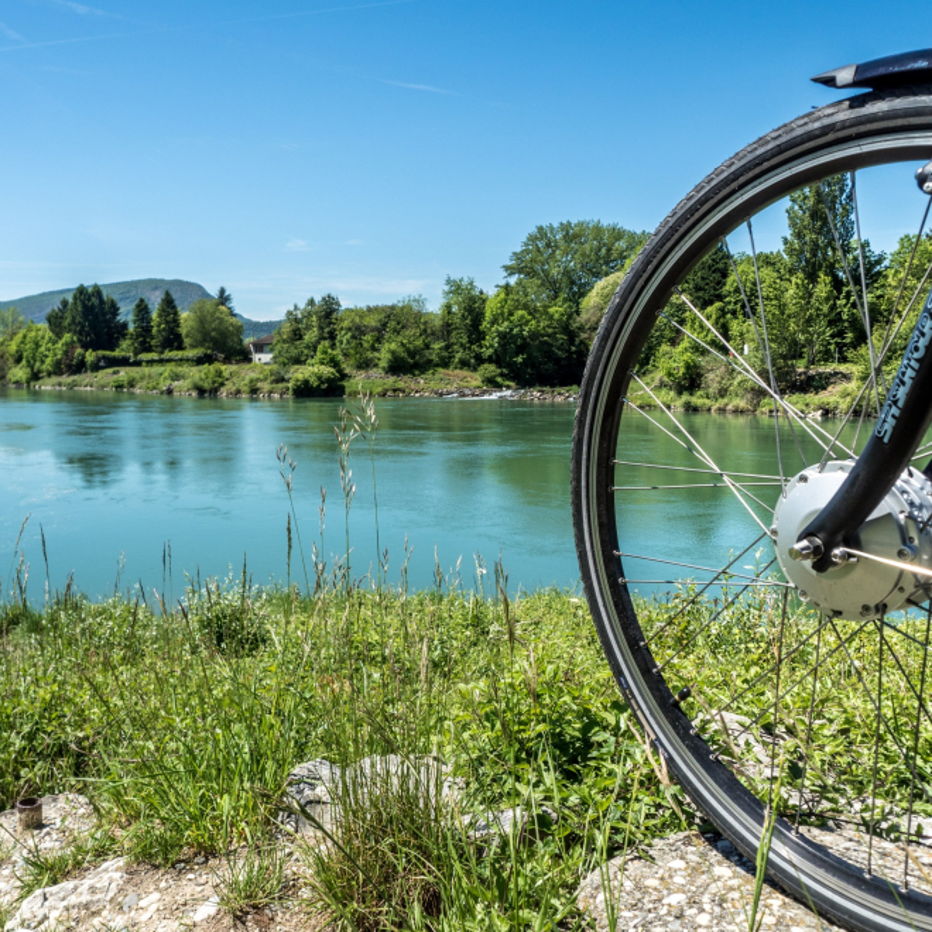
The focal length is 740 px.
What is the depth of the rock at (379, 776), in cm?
157.1
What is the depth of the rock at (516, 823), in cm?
155.6
